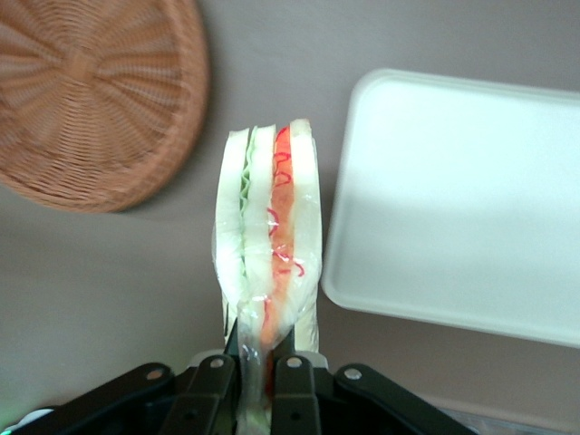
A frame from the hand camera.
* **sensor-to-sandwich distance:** 15 centimetres.
